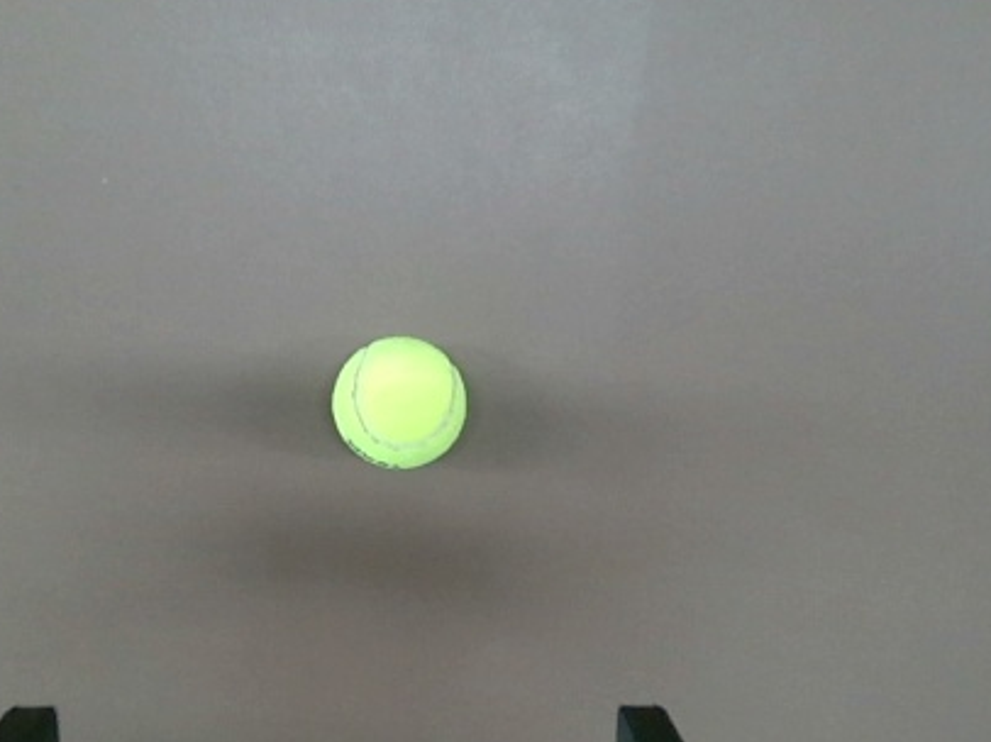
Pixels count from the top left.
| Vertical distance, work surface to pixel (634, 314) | 0.0 cm |
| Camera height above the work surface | 49.8 cm |
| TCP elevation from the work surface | 34.6 cm |
